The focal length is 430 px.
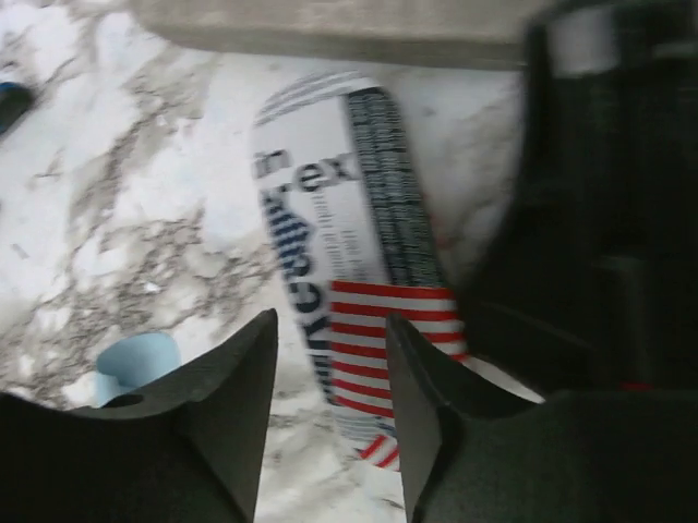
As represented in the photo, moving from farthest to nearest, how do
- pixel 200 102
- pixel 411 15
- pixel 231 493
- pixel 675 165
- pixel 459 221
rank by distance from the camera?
pixel 200 102 > pixel 459 221 > pixel 411 15 > pixel 231 493 > pixel 675 165

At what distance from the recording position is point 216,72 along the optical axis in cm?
20.0

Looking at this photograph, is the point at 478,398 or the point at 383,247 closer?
the point at 478,398

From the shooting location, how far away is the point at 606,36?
2.85 inches

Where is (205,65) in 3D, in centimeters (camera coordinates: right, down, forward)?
(-7.0, -9.5, 20.1)

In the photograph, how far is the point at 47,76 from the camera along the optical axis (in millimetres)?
225

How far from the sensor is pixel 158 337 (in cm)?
23.2

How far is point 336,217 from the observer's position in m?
0.15

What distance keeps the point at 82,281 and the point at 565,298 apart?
0.807ft

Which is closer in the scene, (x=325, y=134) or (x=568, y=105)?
(x=568, y=105)

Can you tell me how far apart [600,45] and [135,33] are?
0.21 m

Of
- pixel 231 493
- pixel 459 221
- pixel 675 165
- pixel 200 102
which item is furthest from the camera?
pixel 200 102

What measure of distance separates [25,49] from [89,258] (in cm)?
11.5

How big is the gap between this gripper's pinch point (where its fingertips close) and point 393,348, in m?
0.03

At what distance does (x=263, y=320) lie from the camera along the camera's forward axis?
133 millimetres

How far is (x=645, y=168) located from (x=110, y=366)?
0.24 m

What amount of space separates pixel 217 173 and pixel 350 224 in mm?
92

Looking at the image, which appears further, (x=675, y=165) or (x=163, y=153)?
(x=163, y=153)

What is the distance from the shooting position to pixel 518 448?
44mm

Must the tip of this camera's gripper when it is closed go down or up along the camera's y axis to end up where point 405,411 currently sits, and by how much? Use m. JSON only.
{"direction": "down", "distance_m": 0.018}

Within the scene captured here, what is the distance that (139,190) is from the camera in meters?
0.22

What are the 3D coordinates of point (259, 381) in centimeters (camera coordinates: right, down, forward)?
(-2.6, 3.2, 11.8)

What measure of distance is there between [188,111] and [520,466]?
21.4cm

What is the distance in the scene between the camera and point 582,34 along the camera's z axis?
0.08 metres

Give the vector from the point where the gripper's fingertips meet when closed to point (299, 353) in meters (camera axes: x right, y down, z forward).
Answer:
(-0.020, 0.024, 0.064)

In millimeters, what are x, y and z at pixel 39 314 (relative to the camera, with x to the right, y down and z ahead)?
(-187, 29, 253)

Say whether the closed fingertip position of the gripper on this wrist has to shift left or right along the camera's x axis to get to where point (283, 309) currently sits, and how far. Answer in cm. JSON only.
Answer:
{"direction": "left", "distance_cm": 2.8}
